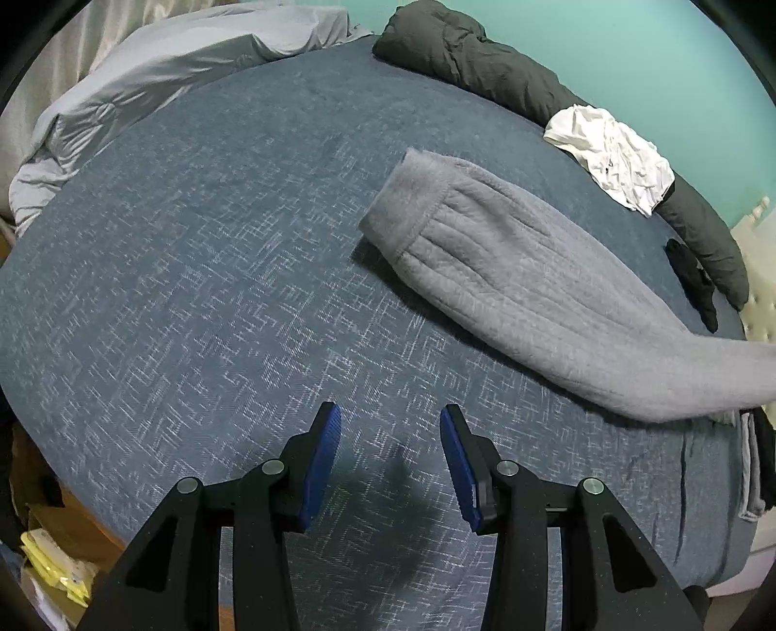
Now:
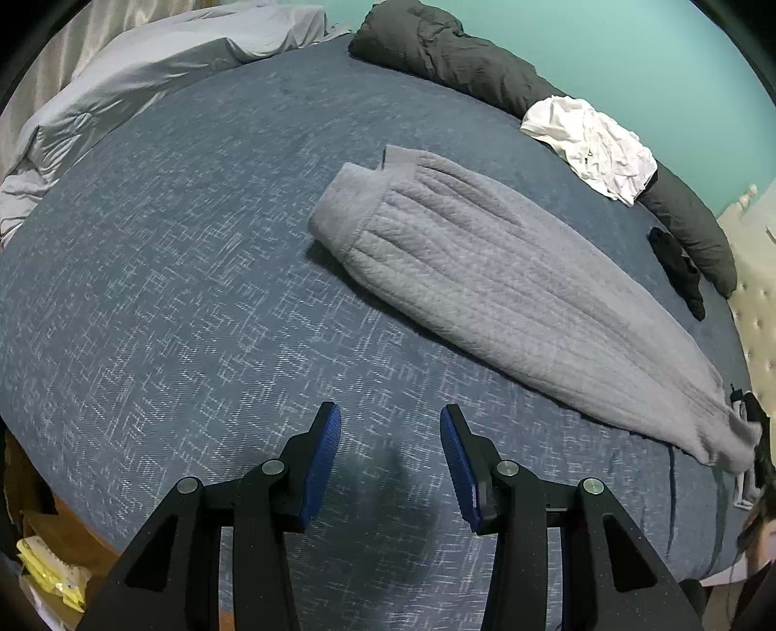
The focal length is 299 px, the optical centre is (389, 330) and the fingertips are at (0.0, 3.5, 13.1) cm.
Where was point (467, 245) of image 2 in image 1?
[506, 254]
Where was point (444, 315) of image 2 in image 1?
[489, 323]
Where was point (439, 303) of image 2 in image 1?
[485, 311]
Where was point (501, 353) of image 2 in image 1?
[542, 358]
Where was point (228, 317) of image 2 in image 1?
[271, 318]
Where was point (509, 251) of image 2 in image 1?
[541, 261]
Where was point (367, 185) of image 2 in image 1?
[424, 188]
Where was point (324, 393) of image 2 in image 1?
[372, 398]
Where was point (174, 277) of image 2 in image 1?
[211, 275]
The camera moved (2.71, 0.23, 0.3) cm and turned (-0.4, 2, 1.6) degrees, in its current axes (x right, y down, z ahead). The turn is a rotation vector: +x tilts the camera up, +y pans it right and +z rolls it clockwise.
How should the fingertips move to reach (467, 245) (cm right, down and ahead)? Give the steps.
Same point in image 1: (506, 254)
Lens distortion: too large to triangulate
Depth ≈ 27.0 cm
Right of the camera ≈ 7.4 cm
Down from the camera ≈ -8.1 cm
From the fingertips = (right, down, depth) - fingertips = (7.4, -8.1, 27.0) - (0.0, 3.5, 13.1) = (7.4, -11.6, 13.9) cm
Between the fingers? no
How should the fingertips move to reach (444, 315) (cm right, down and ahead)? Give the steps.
Same point in image 1: (489, 323)
Lens distortion: too large to triangulate
Depth ≈ 23.1 cm
Right of the camera = (x - centre x) · depth / focal length = (444 - 389) · 23.1 / 299 = 4.2 cm
Down from the camera = (y - centre y) · depth / focal length = (315 - 330) · 23.1 / 299 = -1.2 cm
From the fingertips = (right, down, depth) - fingertips = (4.2, -1.2, 23.1) - (0.0, 3.5, 13.1) = (4.2, -4.7, 10.0) cm
Between the fingers? no
